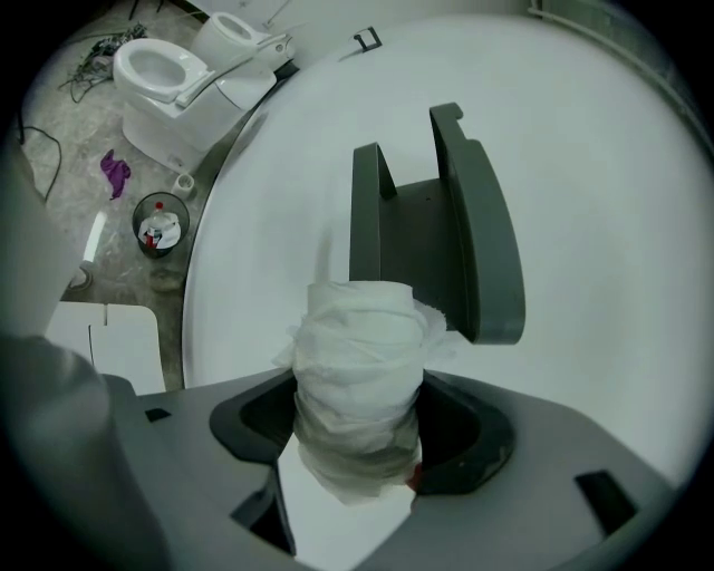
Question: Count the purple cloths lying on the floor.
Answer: one

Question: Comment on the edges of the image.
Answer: The corners are dark and the view is curved, as with a fisheye lens.

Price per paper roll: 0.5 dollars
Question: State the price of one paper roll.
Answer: 0.5 dollars

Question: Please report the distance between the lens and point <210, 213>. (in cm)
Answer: About 60.6 cm

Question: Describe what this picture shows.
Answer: A gripper holds a loosely wrapped white paper roll near a dark grey holder on a white surface, with toilets, a purple cloth and a bin on the floor to the left.

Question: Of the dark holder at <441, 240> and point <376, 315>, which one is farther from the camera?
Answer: The dark holder at <441, 240>

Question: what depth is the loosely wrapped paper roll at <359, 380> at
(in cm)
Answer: About 6.3 cm

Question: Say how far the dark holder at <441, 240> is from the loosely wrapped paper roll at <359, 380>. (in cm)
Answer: About 15.0 cm

